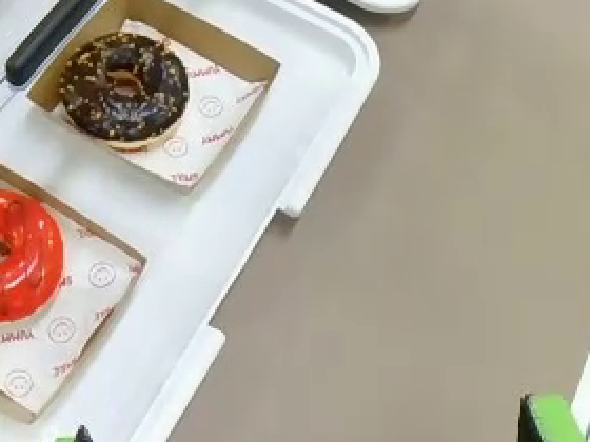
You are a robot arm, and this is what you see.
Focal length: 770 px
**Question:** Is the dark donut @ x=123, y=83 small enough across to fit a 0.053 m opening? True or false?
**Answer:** False.

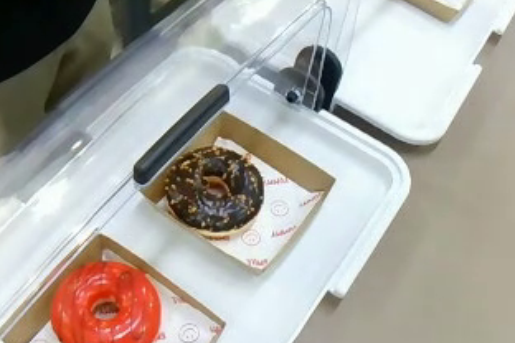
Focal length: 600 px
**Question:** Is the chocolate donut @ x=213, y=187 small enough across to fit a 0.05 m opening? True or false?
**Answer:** False.

